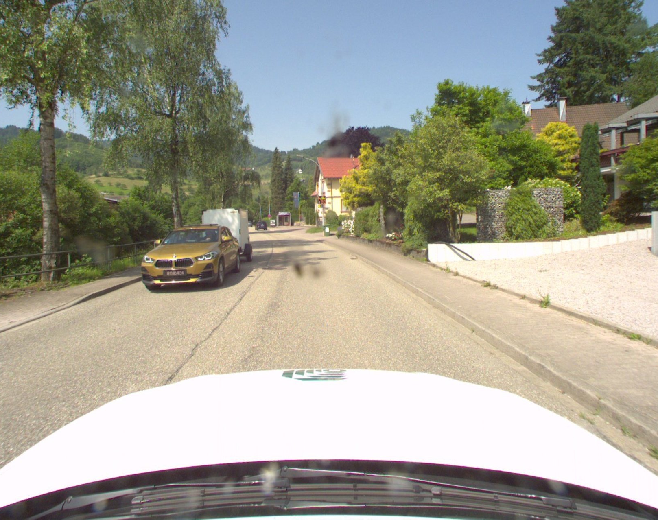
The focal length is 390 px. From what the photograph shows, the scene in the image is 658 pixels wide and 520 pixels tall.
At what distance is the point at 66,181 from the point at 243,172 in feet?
87.4

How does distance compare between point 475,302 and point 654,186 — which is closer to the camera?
point 475,302

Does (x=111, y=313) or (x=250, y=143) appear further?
(x=250, y=143)

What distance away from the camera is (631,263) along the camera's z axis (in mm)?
9649

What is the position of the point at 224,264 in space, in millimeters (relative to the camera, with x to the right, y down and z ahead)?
(-2664, 93, 9881)

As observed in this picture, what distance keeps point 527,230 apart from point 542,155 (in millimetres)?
10296

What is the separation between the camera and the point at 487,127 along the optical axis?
21.7m

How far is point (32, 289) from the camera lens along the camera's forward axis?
346 inches

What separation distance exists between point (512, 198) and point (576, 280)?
5.68m

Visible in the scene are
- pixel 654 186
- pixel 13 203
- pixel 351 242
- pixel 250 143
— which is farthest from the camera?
pixel 250 143

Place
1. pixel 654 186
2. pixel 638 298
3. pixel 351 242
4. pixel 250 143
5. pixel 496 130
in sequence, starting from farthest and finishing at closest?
pixel 250 143 > pixel 351 242 > pixel 496 130 > pixel 654 186 > pixel 638 298

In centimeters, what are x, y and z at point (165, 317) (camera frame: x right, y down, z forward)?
(-273, 93, 657)

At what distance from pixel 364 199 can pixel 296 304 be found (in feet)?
65.8

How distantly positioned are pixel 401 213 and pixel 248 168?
122ft

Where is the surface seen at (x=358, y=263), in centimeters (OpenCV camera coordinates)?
(101, 9, 1413)

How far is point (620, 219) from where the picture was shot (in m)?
14.2

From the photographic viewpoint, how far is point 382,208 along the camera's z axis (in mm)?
20392

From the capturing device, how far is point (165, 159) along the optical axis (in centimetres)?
1997

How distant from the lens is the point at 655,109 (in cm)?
2247

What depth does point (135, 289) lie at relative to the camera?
9.55 m

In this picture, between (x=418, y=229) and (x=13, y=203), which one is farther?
(x=13, y=203)

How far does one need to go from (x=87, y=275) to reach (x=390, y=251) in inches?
434

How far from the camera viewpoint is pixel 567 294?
707 centimetres
